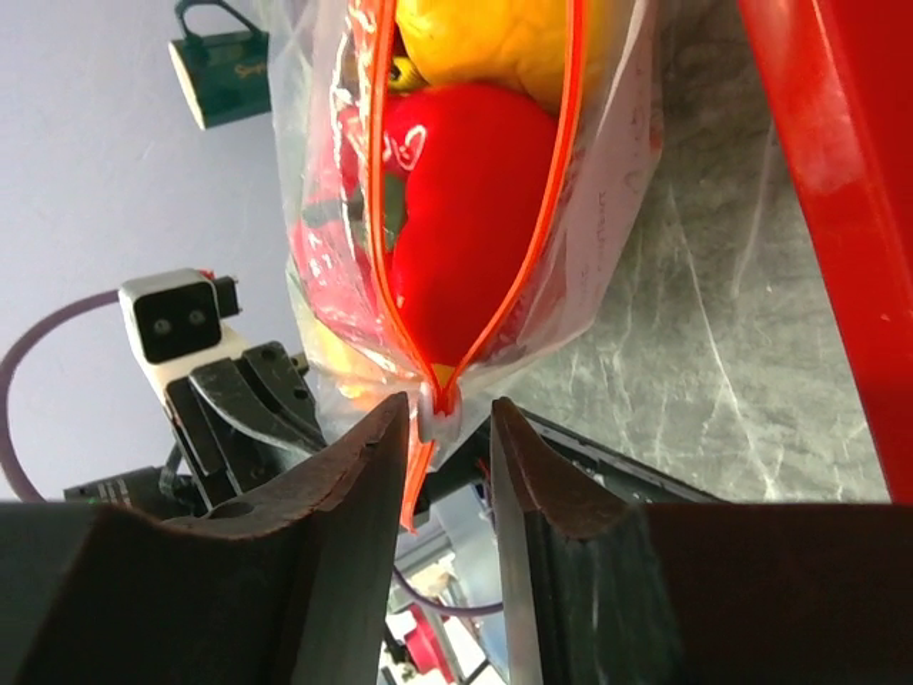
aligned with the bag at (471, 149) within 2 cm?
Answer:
No.
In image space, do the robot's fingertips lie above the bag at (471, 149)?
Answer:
No.
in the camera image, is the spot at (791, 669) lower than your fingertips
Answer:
Yes.
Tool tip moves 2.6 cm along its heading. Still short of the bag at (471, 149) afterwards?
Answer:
Yes.
